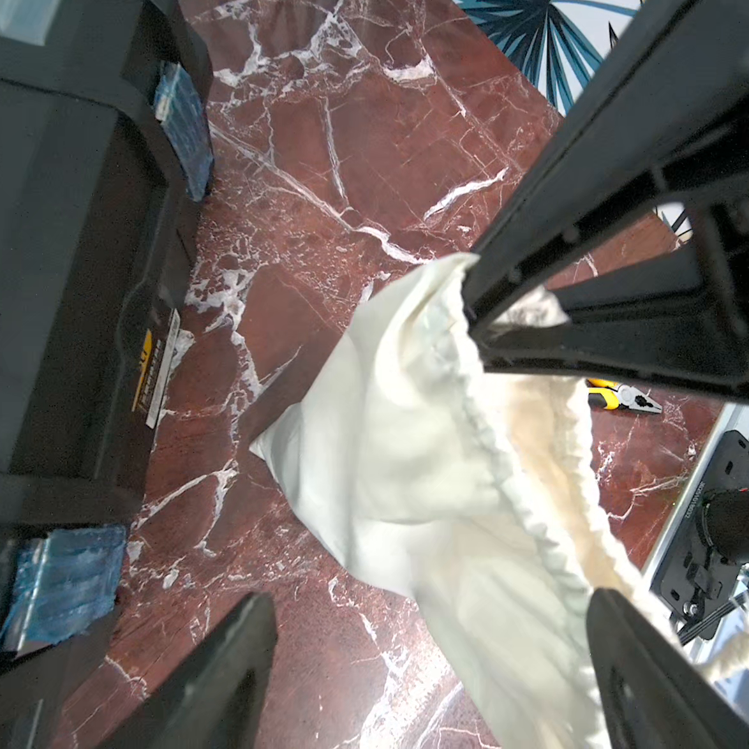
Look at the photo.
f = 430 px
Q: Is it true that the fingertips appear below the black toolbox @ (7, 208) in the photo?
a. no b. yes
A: b
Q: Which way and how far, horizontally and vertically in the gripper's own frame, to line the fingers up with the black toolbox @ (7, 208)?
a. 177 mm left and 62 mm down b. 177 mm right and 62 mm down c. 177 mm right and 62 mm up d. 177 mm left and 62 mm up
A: d
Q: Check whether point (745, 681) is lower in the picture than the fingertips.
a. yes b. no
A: a
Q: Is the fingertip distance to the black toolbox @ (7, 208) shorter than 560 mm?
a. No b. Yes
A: b
